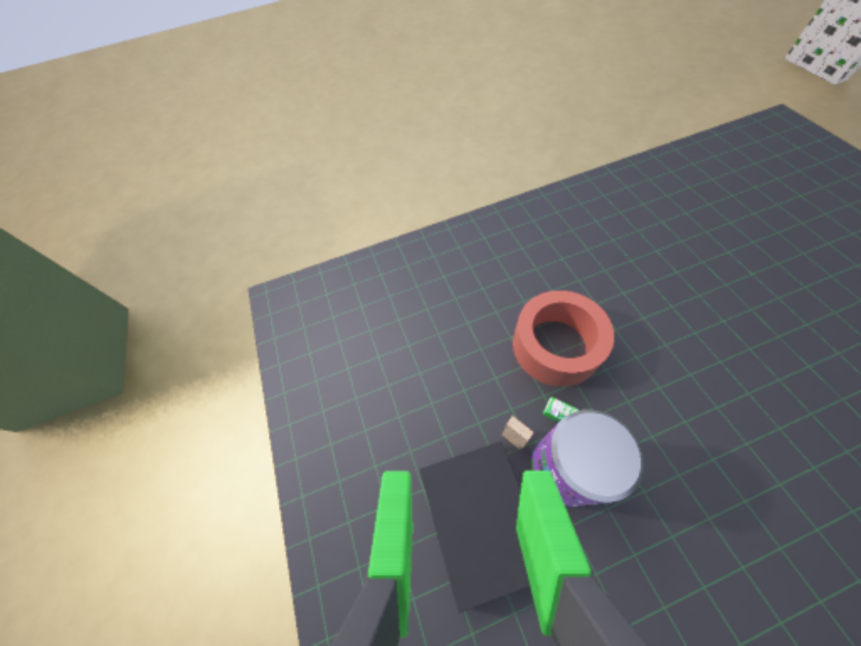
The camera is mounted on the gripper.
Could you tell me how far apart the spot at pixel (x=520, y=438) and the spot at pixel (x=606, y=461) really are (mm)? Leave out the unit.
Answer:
93
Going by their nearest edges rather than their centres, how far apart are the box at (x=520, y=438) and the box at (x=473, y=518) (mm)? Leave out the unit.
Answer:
12
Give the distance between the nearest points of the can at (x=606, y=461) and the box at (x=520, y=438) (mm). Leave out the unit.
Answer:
11
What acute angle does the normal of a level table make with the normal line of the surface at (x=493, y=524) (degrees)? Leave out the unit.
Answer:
0
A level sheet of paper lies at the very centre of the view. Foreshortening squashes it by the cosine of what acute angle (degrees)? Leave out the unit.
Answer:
30
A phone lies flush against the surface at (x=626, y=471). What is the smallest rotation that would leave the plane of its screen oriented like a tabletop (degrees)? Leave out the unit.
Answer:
0
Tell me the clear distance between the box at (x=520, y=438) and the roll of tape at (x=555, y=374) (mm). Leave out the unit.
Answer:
73
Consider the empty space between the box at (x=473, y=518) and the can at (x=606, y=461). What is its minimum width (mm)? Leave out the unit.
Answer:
23
